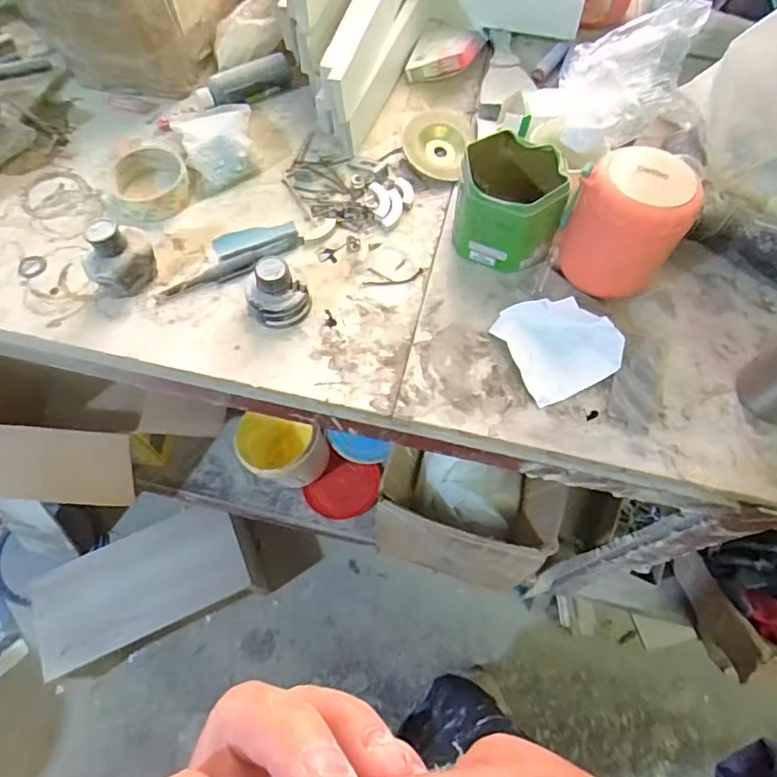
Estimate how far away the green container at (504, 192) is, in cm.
53.2
